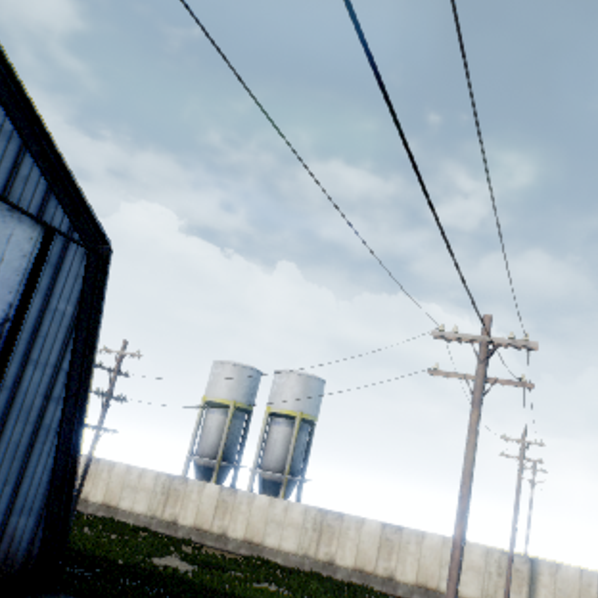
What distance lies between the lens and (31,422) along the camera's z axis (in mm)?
19358

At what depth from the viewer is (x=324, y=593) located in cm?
3160

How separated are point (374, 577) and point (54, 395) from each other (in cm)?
2321

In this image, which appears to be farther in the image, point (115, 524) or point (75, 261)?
point (115, 524)

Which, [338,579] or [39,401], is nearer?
[39,401]

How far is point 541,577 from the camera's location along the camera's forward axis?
3190 centimetres

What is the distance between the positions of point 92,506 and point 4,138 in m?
32.6

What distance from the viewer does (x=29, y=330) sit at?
18.9m

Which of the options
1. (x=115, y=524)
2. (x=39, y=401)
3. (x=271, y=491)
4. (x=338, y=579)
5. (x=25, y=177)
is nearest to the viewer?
(x=25, y=177)

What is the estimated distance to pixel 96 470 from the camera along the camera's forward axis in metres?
44.5

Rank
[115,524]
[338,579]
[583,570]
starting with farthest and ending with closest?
[115,524]
[338,579]
[583,570]

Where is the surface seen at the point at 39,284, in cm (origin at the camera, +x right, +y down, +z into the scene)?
(-763, -44, 1907)

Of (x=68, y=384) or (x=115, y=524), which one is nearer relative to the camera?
(x=68, y=384)

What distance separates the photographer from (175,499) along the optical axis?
41.5 m

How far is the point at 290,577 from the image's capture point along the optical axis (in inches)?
1245

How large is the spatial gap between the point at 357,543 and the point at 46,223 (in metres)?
26.3

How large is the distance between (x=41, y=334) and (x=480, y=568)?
86.6 feet

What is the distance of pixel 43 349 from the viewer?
63.9 ft

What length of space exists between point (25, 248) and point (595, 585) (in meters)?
31.0

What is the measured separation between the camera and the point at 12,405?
61.2ft

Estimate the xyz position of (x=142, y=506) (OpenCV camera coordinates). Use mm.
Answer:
(-10158, 13827, 42216)

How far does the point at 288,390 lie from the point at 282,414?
1.91m

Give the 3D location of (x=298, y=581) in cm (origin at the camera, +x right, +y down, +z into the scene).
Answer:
(11, 1431, 3145)
